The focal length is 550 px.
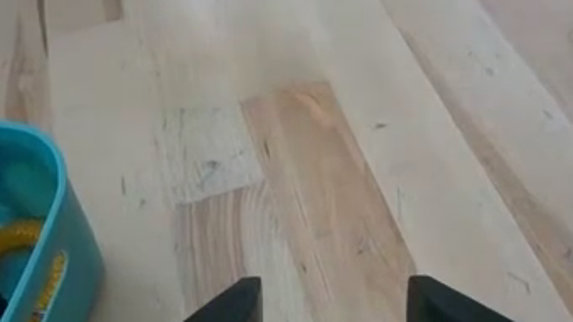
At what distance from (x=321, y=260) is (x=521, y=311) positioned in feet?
0.241

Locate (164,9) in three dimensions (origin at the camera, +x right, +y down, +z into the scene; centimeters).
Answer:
(-6.6, -8.2, 30.2)

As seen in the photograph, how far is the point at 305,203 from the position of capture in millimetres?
221

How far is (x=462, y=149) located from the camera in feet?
0.757

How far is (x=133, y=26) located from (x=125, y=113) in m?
0.062

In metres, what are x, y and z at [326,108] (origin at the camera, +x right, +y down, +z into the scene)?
(0.018, -0.023, 0.251)

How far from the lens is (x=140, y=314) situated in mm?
199

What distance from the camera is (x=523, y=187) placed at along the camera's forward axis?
21.7 cm

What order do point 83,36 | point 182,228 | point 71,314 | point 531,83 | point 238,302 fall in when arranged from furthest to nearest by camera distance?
point 83,36 → point 531,83 → point 182,228 → point 71,314 → point 238,302

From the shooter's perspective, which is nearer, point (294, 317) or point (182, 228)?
point (294, 317)

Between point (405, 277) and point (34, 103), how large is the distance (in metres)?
0.194

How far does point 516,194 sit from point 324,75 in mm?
103

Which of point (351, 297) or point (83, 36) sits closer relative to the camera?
point (351, 297)

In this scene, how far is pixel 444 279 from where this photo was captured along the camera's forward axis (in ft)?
0.648

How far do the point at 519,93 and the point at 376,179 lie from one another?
0.263 feet

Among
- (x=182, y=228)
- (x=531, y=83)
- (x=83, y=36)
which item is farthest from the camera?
(x=83, y=36)

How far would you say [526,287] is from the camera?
193 mm

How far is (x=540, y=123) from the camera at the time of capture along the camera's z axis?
0.235 metres

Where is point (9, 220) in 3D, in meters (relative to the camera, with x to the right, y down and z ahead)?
(-0.112, 0.024, 0.218)

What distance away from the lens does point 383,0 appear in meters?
0.291

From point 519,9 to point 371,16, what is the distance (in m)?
0.074

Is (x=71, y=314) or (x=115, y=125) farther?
(x=115, y=125)

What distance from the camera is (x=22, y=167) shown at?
191 millimetres
